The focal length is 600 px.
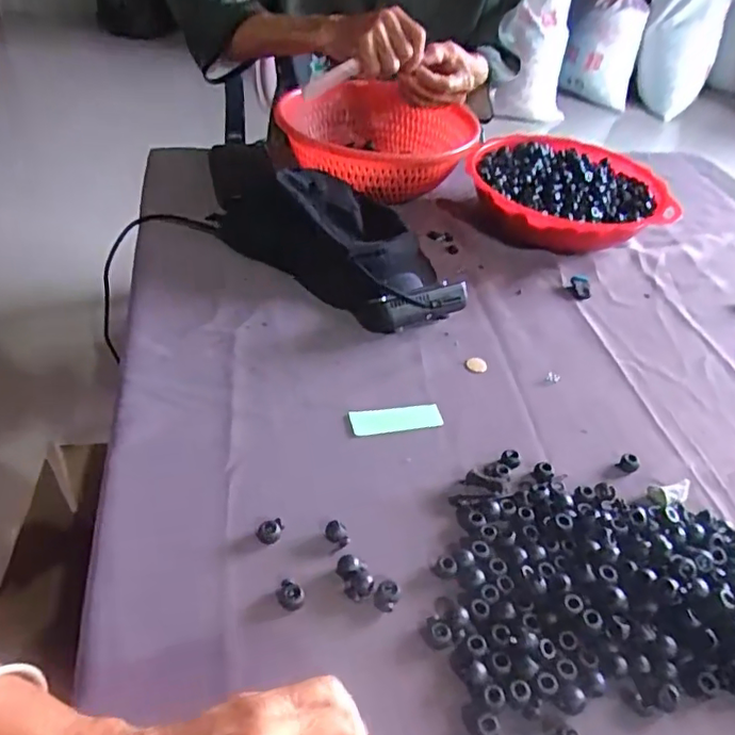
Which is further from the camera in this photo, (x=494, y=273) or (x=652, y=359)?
(x=494, y=273)

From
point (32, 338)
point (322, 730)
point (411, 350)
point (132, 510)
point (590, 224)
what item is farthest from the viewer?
point (32, 338)

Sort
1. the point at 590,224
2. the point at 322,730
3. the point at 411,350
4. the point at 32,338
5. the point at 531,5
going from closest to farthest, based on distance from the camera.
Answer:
1. the point at 322,730
2. the point at 411,350
3. the point at 590,224
4. the point at 32,338
5. the point at 531,5

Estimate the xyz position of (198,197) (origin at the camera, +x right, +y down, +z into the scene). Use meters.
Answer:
(-0.246, -0.247, 0.875)

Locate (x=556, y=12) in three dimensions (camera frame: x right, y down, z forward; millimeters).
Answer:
(619, -1163, 1969)

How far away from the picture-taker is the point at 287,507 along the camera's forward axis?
1.441 ft

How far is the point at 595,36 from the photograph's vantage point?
7.544ft

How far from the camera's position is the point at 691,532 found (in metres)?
0.434

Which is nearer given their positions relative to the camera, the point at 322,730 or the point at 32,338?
the point at 322,730

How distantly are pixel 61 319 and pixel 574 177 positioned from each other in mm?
1166

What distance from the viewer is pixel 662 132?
2535mm

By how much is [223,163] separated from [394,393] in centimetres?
43.7

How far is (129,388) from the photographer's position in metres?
0.512

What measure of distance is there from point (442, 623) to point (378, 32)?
609 millimetres

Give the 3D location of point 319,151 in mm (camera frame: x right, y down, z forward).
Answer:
(-57, -253, 705)

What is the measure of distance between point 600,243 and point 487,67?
1.084ft

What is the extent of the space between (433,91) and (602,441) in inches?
18.10

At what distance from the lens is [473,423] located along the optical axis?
522mm

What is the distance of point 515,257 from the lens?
70.8 cm

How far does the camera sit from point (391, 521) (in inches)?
17.45

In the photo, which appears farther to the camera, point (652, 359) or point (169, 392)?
point (652, 359)

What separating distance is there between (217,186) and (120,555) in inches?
19.71

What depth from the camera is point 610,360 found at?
59.3cm
